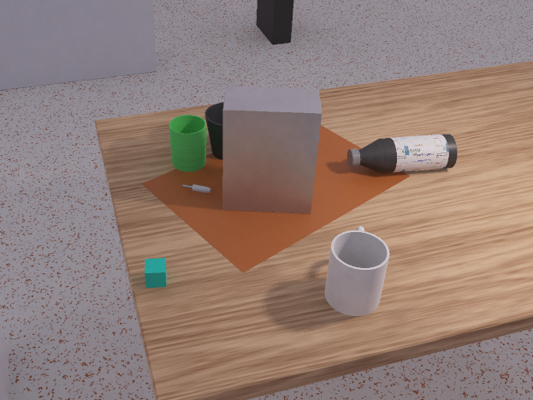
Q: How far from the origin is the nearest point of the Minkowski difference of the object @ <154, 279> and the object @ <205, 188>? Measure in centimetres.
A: 18.3
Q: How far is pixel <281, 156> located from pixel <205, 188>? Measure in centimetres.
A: 15.7
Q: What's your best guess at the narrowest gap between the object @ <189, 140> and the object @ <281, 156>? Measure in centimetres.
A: 5.7
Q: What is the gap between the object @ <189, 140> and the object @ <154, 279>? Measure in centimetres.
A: 23.7
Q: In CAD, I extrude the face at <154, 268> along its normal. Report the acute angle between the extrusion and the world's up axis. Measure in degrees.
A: 2
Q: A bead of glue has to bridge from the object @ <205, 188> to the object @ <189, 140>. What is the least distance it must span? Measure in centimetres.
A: 4.3
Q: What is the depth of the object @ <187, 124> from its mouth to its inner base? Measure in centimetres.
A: 7.1
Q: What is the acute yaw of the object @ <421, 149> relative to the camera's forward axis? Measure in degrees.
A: 77
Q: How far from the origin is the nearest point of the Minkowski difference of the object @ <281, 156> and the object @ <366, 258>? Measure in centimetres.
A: 10.9
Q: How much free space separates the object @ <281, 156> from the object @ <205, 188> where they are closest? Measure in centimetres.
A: 2.1
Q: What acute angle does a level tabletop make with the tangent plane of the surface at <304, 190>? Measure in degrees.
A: 90
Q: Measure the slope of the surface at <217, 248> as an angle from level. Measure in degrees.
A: 1
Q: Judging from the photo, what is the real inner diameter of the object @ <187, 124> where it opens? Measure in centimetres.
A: 5.7
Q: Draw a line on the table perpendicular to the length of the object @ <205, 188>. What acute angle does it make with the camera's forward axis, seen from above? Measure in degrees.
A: 13
